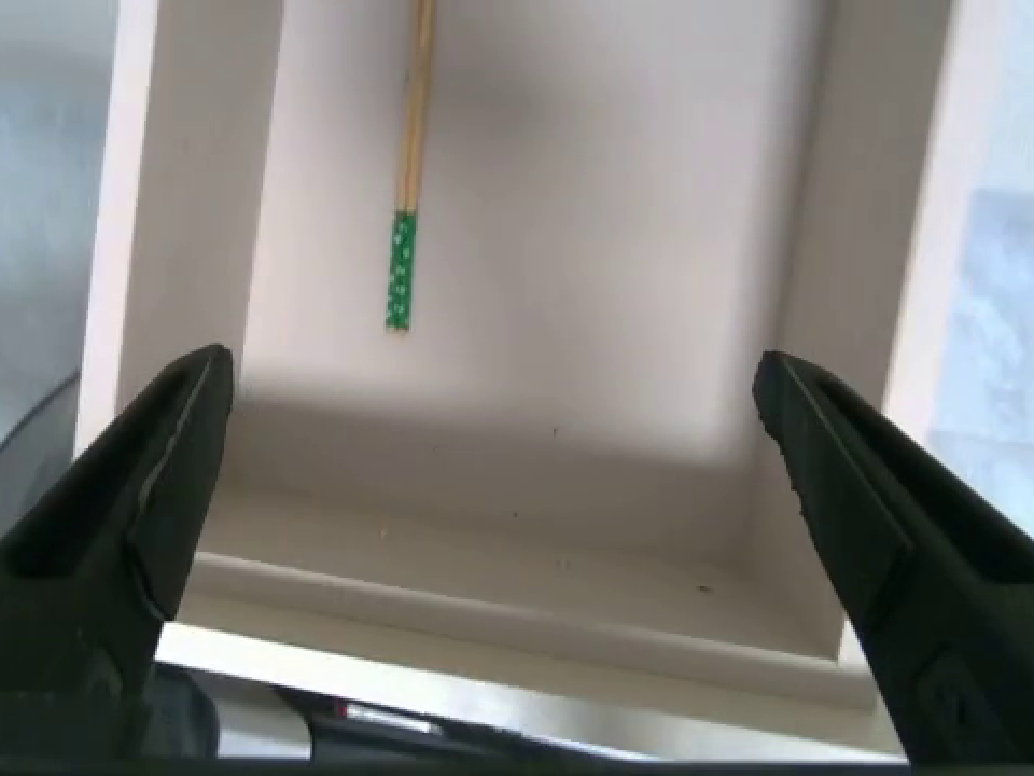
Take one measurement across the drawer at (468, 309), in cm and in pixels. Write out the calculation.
Real span ≈ 35.3 cm
Edge pixels: (96, 257), (934, 375)
Span in the image = sqrt((934 - 96)^2 + (375 - 257)^2) = 846 px
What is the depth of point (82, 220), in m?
0.818
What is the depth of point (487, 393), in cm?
43.1
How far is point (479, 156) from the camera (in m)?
0.432
